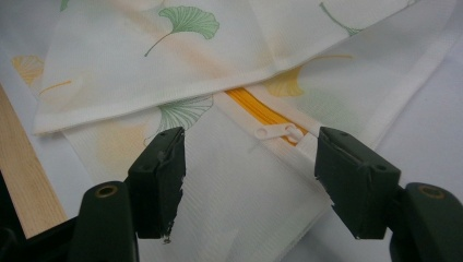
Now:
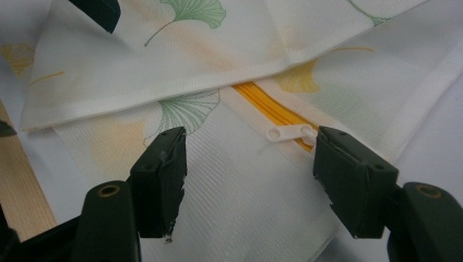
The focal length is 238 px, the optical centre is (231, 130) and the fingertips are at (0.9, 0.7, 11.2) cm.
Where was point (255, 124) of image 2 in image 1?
[245, 124]
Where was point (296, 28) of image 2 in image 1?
[282, 39]
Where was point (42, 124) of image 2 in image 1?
[52, 129]
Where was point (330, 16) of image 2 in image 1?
[312, 28]
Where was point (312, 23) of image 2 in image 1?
[297, 34]
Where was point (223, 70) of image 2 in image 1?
[216, 77]
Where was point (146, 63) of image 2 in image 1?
[147, 72]
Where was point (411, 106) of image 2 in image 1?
[385, 107]
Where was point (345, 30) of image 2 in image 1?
[325, 39]
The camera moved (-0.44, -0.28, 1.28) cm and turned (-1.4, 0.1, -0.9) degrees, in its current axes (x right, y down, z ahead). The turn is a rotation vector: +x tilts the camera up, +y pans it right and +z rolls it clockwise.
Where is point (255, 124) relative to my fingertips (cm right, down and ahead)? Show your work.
Match in image 1: (245, 124)
Lens distortion: small
Without the rotation = (245, 124) rotated by (1.4, -0.1, 0.9) degrees = (245, 118)
Shift in x = 245 − 255 = -10 px
Pixels from centre = 245 − 231 = 14 px
Depth = (focal length × move right − pixels from centre × move ahead) ÷ shift = (238 × (-0.44) − 14 × 1.28) ÷ (-10) = (-104.72 − 17.92) ÷ (-10) = -122.64 ÷ (-10) = 12.3 cm
Right of the camera = (x − centre x) × depth ÷ focal length = (255 − 231) × 12.3 ÷ 238 = 1.2 cm
Down from the camera = (y − centre y) × depth ÷ focal length = (124 − 130) × 12.3 ÷ 238 = -0.3 cm
From the fingertips = (right, down, depth) − fingertips = (1.2, -0.3, 12.3) − (0.9, 0.7, 11.2) = (0.3, -1.0, 1.1) cm
Would the fingertips close on that exact spot? maybe
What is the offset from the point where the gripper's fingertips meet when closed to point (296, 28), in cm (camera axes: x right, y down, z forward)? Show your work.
Match in image 1: (282, 39)
Lens distortion: small
Without the rotation = (282, 39) rotated by (1.4, -0.1, 0.9) degrees = (284, 33)
Shift in x = 284 − 296 = -12 px
Pixels from centre = 284 − 231 = 53 px
Depth = (focal length × move right − pixels from centre × move ahead) ÷ shift = (238 × (-0.44) − 53 × 1.28) ÷ (-12) = (-104.72 − 67.84) ÷ (-12) = -172.56 ÷ (-12) = 14.4 cm
Right of the camera = (x − centre x) × depth ÷ focal length = (296 − 231) × 14.4 ÷ 238 = 3.9 cm
Down from the camera = (y − centre y) × depth ÷ focal length = (28 − 130) × 14.4 ÷ 238 = -6.2 cm
From the fingertips = (right, down, depth) − fingertips = (3.9, -6.2, 14.4) − (0.9, 0.7, 11.2) = (3.0, -6.9, 3.2) cm
Would the fingertips close on that exact spot? no
